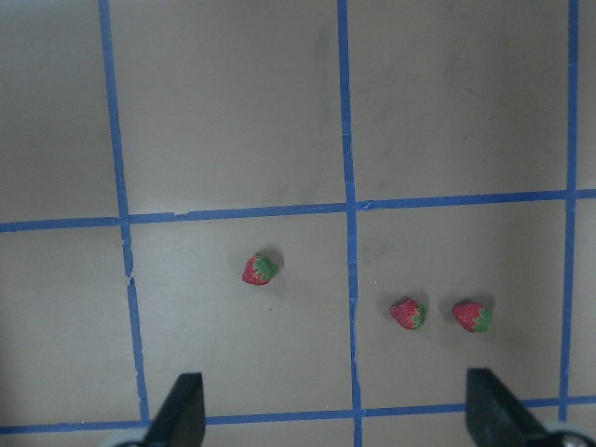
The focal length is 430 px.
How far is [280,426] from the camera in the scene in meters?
0.497

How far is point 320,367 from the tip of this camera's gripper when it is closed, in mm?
342

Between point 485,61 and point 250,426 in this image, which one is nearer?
point 485,61

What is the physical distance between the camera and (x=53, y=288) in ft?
1.549

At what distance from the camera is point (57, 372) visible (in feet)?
1.594

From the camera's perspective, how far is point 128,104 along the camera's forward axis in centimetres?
44.5

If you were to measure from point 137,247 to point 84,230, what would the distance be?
59 millimetres

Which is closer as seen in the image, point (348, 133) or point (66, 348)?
point (348, 133)

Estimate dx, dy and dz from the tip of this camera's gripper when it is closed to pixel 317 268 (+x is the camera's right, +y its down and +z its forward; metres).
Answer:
(0.007, -0.010, 0.310)

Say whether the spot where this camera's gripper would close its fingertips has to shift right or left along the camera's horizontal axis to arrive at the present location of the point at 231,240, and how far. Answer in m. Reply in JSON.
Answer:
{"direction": "left", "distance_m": 0.085}

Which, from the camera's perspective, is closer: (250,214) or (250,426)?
(250,214)

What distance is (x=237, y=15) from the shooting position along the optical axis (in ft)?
1.422

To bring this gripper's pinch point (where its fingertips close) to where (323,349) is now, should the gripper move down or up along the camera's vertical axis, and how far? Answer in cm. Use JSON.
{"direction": "down", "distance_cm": 8.2}

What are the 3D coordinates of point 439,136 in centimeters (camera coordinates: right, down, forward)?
(14.6, -9.2, 45.1)

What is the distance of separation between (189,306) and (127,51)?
0.900 feet

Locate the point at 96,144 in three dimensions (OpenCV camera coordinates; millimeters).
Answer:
(-212, -84, 451)

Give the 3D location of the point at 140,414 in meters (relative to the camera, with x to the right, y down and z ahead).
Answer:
(-0.182, 0.217, 0.493)

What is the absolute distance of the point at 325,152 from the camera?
453 mm

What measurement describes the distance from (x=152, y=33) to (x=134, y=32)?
0.059ft

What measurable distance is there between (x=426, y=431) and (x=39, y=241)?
0.481 metres

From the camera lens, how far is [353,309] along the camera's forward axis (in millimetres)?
477

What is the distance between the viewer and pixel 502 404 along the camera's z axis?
0.119 metres

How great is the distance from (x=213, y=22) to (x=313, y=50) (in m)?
0.104

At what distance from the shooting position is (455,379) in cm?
48.9

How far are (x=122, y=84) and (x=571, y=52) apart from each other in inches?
18.11
